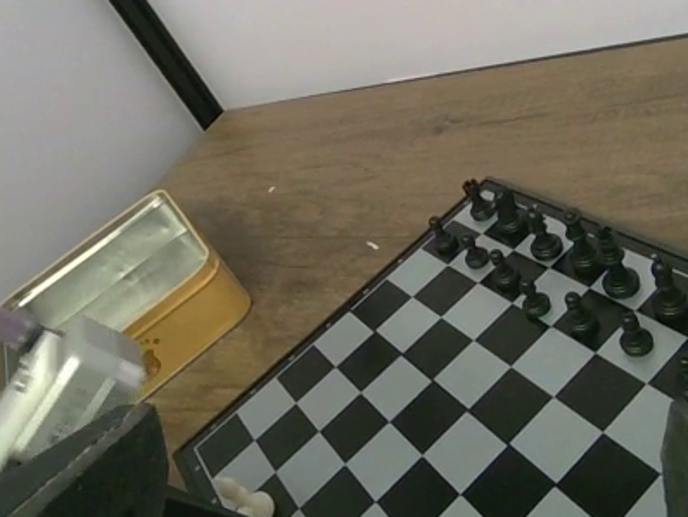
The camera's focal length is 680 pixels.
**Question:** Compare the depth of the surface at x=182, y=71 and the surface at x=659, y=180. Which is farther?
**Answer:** The surface at x=182, y=71 is more distant.

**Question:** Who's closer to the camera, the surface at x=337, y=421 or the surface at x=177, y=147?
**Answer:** It looks like the surface at x=337, y=421 is nearer.

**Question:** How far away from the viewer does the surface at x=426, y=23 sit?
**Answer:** Looks like 671 mm.

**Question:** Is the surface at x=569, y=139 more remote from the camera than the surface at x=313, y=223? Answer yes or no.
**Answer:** No.

